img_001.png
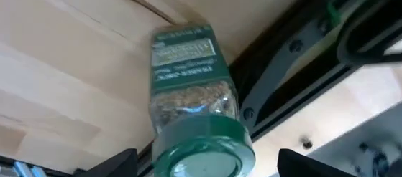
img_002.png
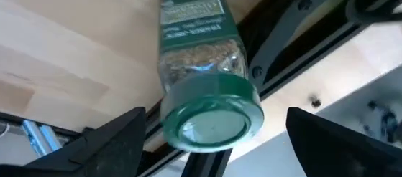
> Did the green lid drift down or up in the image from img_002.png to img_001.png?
down
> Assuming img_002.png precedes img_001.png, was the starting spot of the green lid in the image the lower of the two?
no
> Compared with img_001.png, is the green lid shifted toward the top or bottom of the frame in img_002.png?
top
